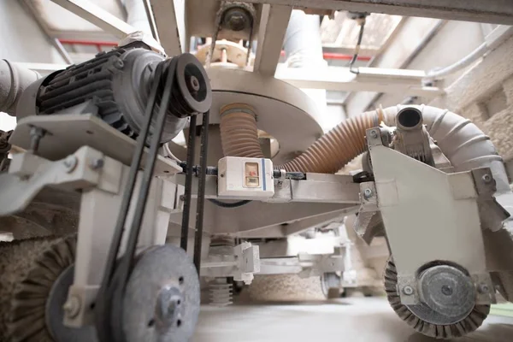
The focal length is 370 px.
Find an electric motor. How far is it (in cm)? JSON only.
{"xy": [120, 91], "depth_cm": 79.6}
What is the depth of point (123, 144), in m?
0.778
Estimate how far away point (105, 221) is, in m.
0.730
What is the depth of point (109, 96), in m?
0.792
